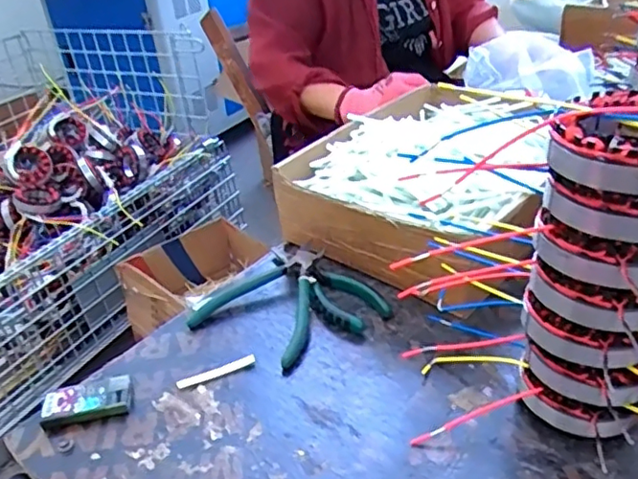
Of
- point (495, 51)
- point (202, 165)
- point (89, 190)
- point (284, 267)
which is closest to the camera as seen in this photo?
point (284, 267)

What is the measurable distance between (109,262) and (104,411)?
0.794 meters

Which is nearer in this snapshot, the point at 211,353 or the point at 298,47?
the point at 211,353

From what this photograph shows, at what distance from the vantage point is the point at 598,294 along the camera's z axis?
36.1 cm

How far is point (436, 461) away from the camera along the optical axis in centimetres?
42.1

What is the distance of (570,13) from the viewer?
1.121 m

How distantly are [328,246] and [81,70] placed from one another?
119.4 cm

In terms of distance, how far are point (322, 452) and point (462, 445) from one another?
10.1 centimetres

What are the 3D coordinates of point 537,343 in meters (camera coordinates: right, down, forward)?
(0.151, 0.072, 0.411)

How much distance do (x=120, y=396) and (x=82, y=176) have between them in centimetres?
89.2

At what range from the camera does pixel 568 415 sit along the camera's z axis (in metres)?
0.420

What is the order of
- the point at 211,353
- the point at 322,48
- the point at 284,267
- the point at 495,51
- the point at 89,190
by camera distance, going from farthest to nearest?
1. the point at 89,190
2. the point at 322,48
3. the point at 495,51
4. the point at 284,267
5. the point at 211,353

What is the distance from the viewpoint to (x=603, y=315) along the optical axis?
0.362 metres

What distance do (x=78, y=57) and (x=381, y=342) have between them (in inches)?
51.21

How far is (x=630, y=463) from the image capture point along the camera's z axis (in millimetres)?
410

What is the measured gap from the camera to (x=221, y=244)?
4.100ft

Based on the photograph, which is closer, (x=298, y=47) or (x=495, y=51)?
(x=495, y=51)

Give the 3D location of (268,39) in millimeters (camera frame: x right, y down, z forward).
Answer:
(-87, -345, 1025)

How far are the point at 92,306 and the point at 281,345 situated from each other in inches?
31.19

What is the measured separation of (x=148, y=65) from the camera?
4.732 ft

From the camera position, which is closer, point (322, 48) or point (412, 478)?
point (412, 478)

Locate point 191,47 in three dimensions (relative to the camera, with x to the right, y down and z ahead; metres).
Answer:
(-0.285, -0.428, 1.324)

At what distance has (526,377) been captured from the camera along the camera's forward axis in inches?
17.54
